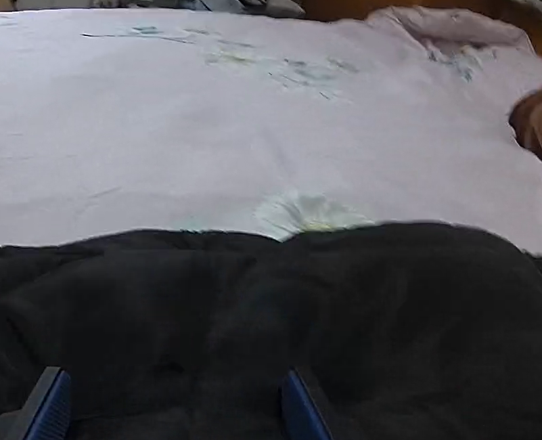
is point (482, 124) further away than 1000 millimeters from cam Nope.
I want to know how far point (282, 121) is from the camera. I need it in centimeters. 45.8 centimeters.
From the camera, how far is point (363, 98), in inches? 23.6 inches.
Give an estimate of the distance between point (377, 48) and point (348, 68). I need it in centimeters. 30.8 centimeters.
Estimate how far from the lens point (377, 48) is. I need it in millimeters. 980 millimeters.
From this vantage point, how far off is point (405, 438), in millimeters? 116 millimeters.
